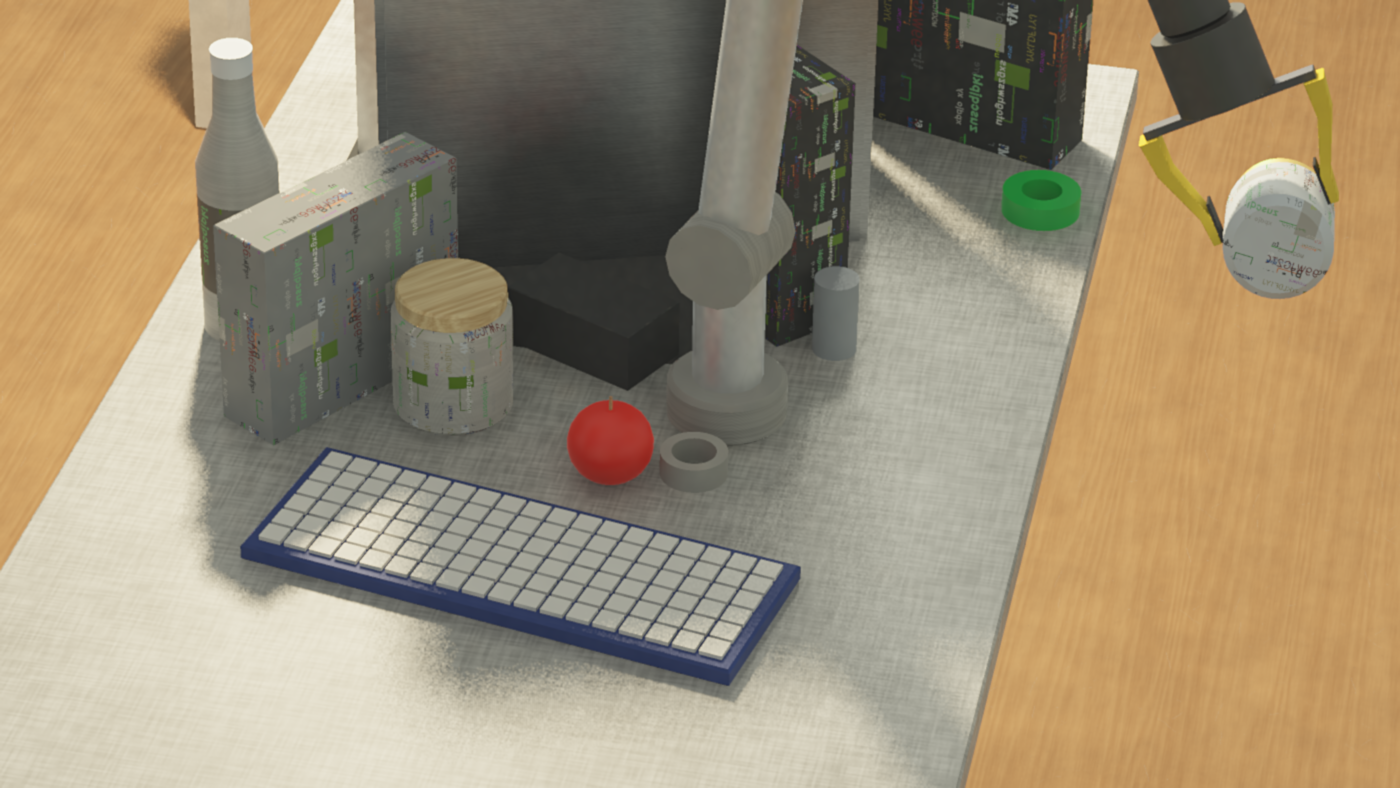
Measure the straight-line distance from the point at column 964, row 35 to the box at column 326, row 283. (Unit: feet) 2.0
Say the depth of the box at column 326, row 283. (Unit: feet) 9.6
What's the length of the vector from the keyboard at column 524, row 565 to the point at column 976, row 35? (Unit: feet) 2.3
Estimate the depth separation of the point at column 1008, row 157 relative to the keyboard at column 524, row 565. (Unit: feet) 1.6
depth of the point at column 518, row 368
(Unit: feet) 10.0
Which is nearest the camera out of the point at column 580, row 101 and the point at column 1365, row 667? point at column 580, row 101
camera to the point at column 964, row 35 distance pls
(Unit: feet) 10.8
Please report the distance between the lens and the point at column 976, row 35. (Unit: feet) 10.7
